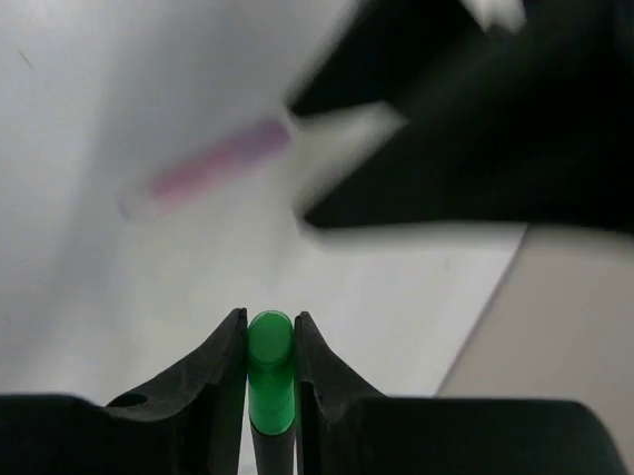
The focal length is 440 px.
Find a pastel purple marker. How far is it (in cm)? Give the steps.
Position in the image: (259, 141)
Edges: (123, 214), (287, 128)
Span in the image = √((287 − 123)² + (214 − 128)²) = 185 px
Real span ≈ 12.8 cm
Distance from the camera = focal length × real span / span in the image = 440 × 12.8 / 185 = 30.4 cm
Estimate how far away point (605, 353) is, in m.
0.491
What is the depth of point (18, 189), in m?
0.235
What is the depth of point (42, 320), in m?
0.272
